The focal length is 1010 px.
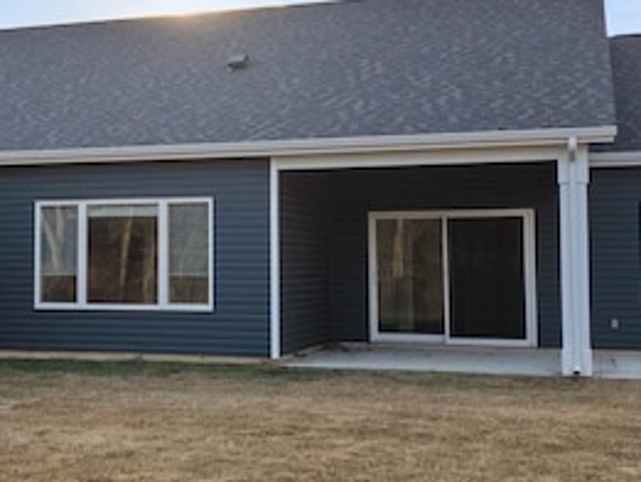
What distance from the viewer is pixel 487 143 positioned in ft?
35.9

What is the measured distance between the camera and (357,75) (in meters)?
13.0

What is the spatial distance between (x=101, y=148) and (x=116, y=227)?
96 cm

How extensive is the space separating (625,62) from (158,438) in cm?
1051

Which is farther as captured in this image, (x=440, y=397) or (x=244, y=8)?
(x=244, y=8)

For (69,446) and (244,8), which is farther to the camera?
(244,8)

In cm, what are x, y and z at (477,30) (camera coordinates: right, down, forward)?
(208, -283, 1389)

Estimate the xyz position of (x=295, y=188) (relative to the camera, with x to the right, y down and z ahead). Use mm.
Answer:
(-311, -646, 12386)

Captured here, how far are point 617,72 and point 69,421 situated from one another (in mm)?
10075

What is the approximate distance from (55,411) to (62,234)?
14.6ft

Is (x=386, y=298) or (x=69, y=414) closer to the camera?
(x=69, y=414)

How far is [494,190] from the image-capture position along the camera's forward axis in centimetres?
1375

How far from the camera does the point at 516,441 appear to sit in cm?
689

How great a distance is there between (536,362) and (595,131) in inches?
110

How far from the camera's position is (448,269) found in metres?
14.0

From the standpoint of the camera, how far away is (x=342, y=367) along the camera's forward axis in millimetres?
11177

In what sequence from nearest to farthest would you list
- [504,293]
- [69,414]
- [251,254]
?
1. [69,414]
2. [251,254]
3. [504,293]

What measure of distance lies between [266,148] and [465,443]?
17.6 feet

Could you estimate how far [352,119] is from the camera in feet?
38.5

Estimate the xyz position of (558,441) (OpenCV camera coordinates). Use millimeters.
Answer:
(1538, 1308, 6929)

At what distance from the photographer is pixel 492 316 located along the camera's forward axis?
14.0m

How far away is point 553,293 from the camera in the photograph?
1360 cm

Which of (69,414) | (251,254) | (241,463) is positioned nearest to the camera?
(241,463)
